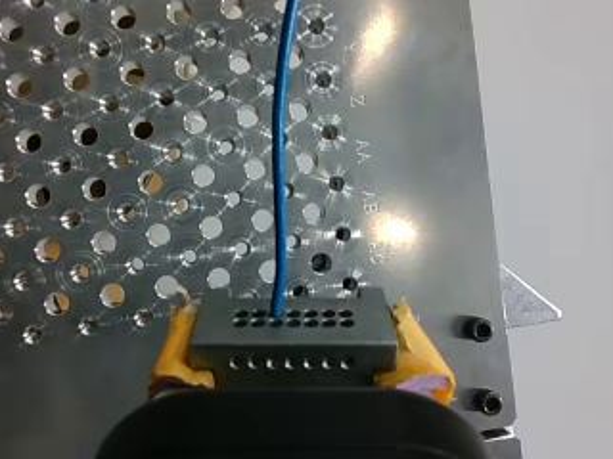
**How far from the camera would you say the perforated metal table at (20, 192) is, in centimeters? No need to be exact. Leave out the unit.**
21

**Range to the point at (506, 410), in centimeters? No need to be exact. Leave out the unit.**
24

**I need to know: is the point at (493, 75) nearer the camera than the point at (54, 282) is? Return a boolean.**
False

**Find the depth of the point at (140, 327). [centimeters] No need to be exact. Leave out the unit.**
21

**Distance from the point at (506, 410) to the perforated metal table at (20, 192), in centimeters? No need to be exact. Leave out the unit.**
21

